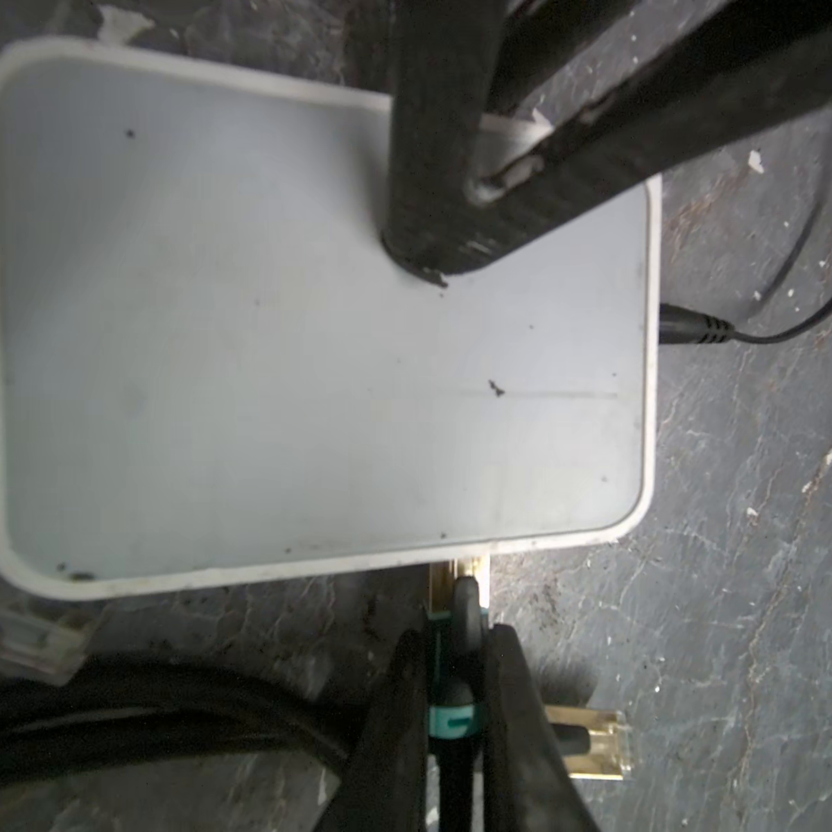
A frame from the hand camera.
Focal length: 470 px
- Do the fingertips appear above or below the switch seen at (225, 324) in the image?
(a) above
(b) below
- b
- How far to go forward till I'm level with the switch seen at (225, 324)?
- 0.7 centimetres
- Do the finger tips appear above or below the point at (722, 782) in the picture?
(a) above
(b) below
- a
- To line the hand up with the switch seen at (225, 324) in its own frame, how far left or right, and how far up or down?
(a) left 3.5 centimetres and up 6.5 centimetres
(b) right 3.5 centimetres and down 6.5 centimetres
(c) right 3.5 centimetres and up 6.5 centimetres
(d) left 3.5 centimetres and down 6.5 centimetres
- a
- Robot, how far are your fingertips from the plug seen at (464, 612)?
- 1.5 centimetres
